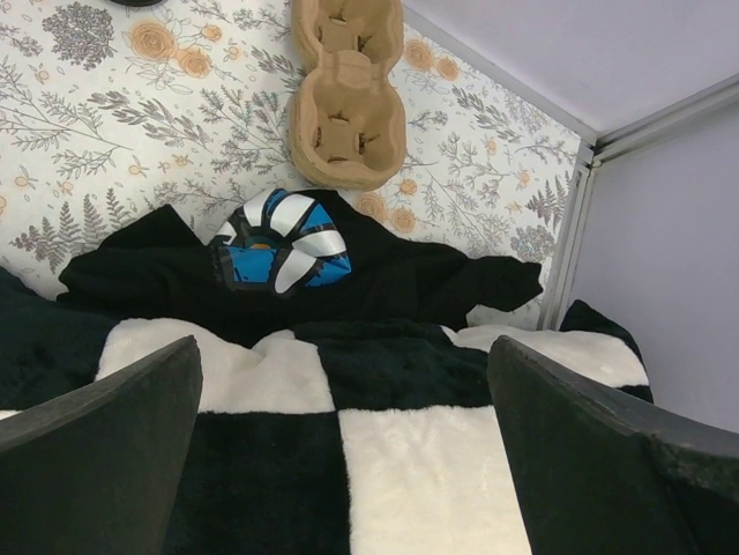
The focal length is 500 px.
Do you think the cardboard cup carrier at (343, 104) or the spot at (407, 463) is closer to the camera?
The spot at (407, 463)
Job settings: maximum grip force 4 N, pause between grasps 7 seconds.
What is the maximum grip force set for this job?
4 N
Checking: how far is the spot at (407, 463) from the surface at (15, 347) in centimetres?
24.0 centimetres
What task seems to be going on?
Handling fabric items, though it's unclear exactly how
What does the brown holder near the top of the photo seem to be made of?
Molded cardboard pulp
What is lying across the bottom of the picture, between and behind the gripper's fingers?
It is a soft, plush fabric item with large black and white checks.
